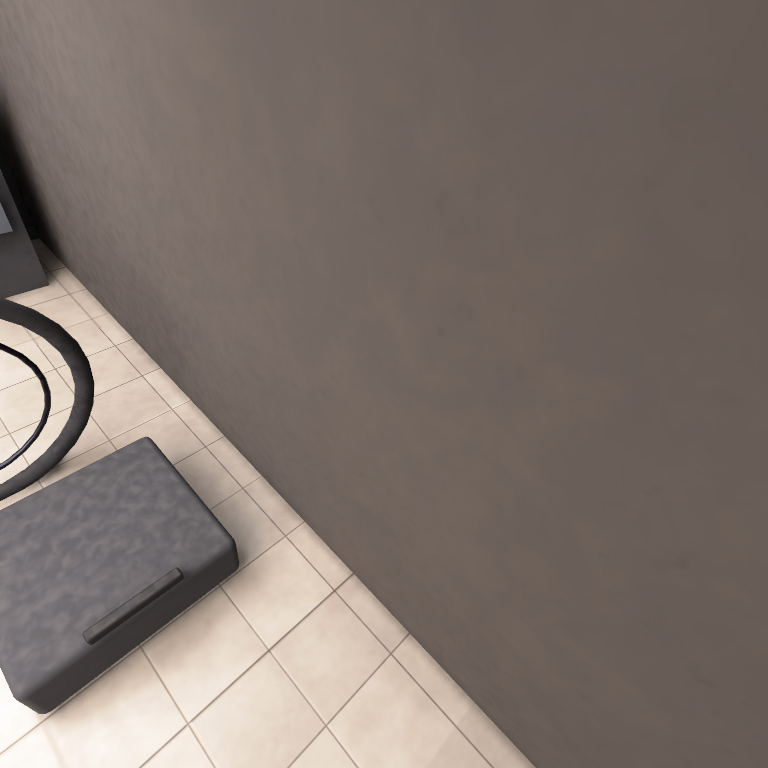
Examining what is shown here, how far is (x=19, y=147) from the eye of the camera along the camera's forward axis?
8.415ft

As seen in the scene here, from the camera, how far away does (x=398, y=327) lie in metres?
1.03

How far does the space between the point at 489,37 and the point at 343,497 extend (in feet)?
4.37

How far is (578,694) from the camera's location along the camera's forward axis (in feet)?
3.84

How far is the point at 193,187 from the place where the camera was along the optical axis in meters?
1.40

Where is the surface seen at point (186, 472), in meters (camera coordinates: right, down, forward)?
(-0.870, 0.390, 2.111)

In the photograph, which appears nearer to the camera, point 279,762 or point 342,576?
point 279,762

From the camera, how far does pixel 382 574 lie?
1.69 m

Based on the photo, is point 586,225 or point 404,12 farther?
point 404,12

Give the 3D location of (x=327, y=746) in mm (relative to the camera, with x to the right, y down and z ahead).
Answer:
(-175, 1125, 1487)

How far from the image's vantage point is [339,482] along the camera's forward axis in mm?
1599

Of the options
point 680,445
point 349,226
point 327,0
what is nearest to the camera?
point 680,445

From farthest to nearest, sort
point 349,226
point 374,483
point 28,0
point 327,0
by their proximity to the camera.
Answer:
point 28,0 > point 374,483 > point 349,226 > point 327,0

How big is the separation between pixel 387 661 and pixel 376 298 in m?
1.32

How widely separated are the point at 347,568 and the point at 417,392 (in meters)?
1.10

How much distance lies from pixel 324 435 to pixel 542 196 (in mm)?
1028

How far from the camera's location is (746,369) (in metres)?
0.60

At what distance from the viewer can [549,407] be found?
2.767 ft

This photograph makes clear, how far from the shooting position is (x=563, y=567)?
3.294 ft

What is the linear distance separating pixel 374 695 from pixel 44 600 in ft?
3.57

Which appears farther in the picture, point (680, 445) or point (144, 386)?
point (144, 386)

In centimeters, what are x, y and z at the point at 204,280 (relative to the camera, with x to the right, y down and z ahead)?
(-61.5, -35.4, 164.1)

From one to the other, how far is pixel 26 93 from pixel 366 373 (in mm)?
2147
